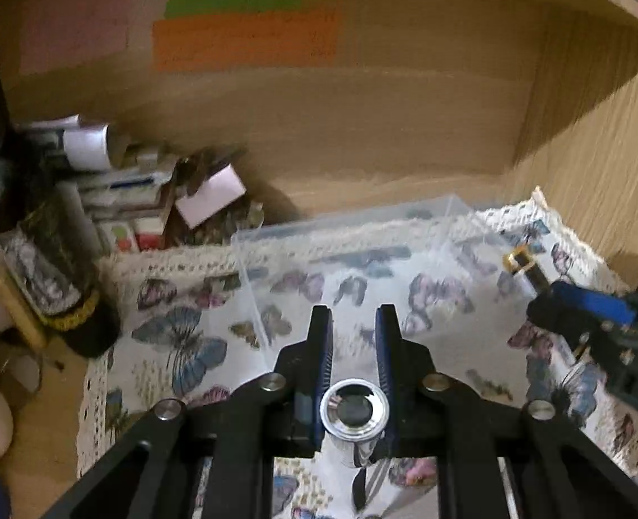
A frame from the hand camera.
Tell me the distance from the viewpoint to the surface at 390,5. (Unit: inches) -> Roughly 11.9 in.
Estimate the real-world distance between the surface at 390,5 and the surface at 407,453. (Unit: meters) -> Roughly 0.408 m.
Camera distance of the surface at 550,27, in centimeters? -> Roughly 32.5 cm.
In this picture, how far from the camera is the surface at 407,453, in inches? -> Roughly 2.6 in.
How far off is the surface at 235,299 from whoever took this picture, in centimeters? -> Roughly 34.1 cm.
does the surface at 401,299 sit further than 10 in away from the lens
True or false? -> True.
